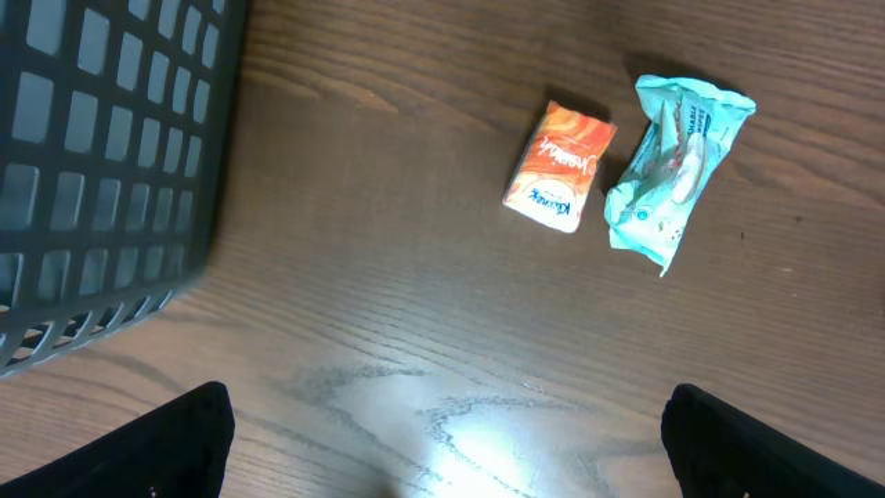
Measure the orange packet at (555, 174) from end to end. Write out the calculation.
Physical span ~ 7.2 cm
Endpoints: (537, 220), (580, 114)
Apparent span = sqrt((580 - 537)**2 + (220 - 114)**2) = 114 px
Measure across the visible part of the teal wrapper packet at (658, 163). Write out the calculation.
Physical span ~ 11.7 cm
Endpoints: (612, 247), (704, 82)
Apparent span = sqrt((704 - 612)**2 + (247 - 82)**2) = 189 px
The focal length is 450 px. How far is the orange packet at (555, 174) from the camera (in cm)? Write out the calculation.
Depth = focal length * physical span / apparent span = 450 * 7.2 / 114 = 28.4 cm
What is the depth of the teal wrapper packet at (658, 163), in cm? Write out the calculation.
Depth = focal length * physical span / apparent span = 450 * 11.7 / 189 = 27.9 cm
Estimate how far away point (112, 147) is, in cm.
21.4
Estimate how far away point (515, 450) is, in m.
0.325
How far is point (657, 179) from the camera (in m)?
0.277
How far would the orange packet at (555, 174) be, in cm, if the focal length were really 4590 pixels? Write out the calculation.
Depth = focal length * physical span / apparent span = 4590 * 7.2 / 114 = 289.9 cm
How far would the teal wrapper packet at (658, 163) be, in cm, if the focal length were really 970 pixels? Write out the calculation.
Depth = focal length * physical span / apparent span = 970 * 11.7 / 189 = 60.0 cm
